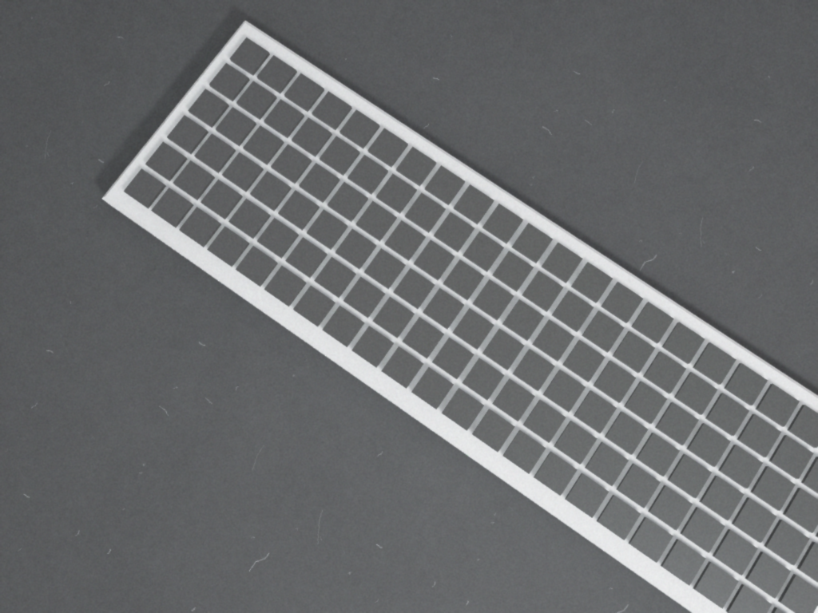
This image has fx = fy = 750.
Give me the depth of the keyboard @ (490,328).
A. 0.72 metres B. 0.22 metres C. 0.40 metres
C
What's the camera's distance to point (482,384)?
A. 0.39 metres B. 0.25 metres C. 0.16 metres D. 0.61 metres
A
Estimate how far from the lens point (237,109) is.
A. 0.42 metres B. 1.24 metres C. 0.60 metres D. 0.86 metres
A
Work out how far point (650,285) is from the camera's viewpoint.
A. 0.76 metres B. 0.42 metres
B
